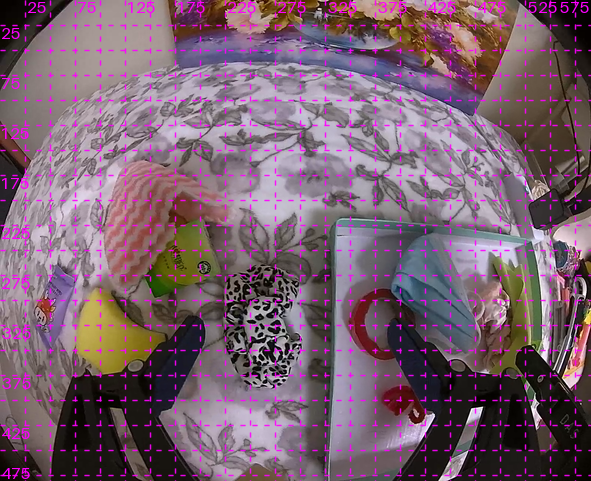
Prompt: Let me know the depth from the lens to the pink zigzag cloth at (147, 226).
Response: 146 millimeters from the camera.

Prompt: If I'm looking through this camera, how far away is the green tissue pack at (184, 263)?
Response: Estimated at 162 millimeters.

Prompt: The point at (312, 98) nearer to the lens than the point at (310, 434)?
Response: no

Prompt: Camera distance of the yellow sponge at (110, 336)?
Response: The depth is 133 millimeters.

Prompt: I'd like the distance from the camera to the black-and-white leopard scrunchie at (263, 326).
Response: 141 millimeters from the camera.

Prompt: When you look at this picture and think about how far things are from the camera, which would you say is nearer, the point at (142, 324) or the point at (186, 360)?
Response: The point at (186, 360) is closer.

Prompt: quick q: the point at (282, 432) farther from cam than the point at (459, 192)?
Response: no

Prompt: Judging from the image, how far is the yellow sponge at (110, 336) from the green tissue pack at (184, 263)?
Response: roughly 96 millimeters

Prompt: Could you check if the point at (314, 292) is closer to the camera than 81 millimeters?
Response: no

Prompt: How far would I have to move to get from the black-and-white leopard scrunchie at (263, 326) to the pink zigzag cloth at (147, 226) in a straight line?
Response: Best guess: 114 millimeters.

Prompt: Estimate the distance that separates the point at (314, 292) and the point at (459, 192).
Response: Estimated: 223 millimeters.

